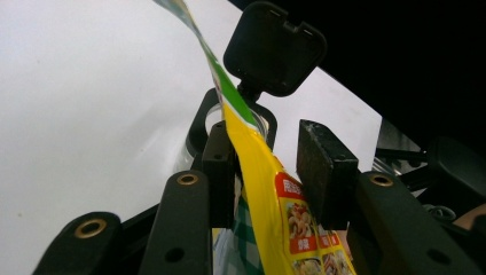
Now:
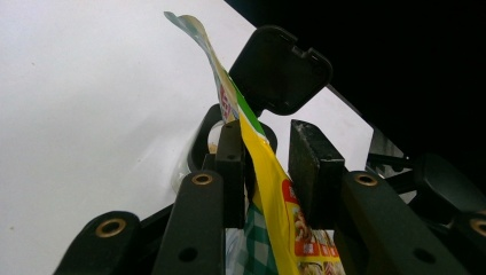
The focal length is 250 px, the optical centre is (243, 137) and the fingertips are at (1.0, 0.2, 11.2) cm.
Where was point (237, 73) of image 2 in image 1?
[232, 55]
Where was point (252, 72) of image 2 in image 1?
[247, 53]
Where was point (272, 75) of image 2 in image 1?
[266, 54]
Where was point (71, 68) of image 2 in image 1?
[75, 64]
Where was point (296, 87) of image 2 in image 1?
[292, 65]
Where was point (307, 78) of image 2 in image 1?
[303, 54]
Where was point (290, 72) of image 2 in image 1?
[284, 49]
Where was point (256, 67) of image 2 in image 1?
[249, 46]
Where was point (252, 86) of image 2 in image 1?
[248, 68]
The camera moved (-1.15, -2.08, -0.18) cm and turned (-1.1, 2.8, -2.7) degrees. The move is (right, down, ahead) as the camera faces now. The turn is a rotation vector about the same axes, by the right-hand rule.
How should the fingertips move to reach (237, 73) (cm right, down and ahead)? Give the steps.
Match in image 1: (232, 55)
Lens distortion: small
Without the rotation = (232, 55) rotated by (1.1, -2.8, 2.7) degrees = (224, 49)
Disparity in y = 49 - 73 = -24 px
Pixels from centre = 49 - 137 = -88 px
Depth = (focal length · move down - pixels from centre · move ahead) / disparity = (250 · (-2.08) - (-88) · (-0.18)) / (-24) = (-520 - 15.84) / (-24) = -535.84 / (-24) = 22.3 cm
Right of the camera = (x - centre x) · depth / focal length = (237 - 243) · 22.3 / 250 = -0.5 cm
Down from the camera = (y - centre y) · depth / focal length = (73 - 137) · 22.3 / 250 = -5.7 cm
From the fingertips = (right, down, depth) - fingertips = (-0.5, -5.7, 22.3) - (1.0, 0.2, 11.2) = (-1.5, -5.9, 11.1) cm
Would closing now pinch that exact spot? no
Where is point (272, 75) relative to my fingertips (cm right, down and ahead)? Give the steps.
Match in image 1: (266, 54)
Lens distortion: small
Without the rotation = (266, 54) rotated by (1.1, -2.8, 2.7) degrees = (258, 50)
Disparity in y = 50 - 75 = -25 px
Pixels from centre = 50 - 137 = -87 px
Depth = (focal length · move down - pixels from centre · move ahead) / disparity = (250 · (-2.08) - (-87) · (-0.18)) / (-25) = (-520 - 15.66) / (-25) = -535.66 / (-25) = 21.4 cm
Right of the camera = (x - centre x) · depth / focal length = (272 - 243) · 21.4 / 250 = 2.5 cm
Down from the camera = (y - centre y) · depth / focal length = (75 - 137) · 21.4 / 250 = -5.3 cm
From the fingertips = (right, down, depth) - fingertips = (2.5, -5.3, 21.4) - (1.0, 0.2, 11.2) = (1.5, -5.5, 10.2) cm
Would closing now pinch that exact spot? no
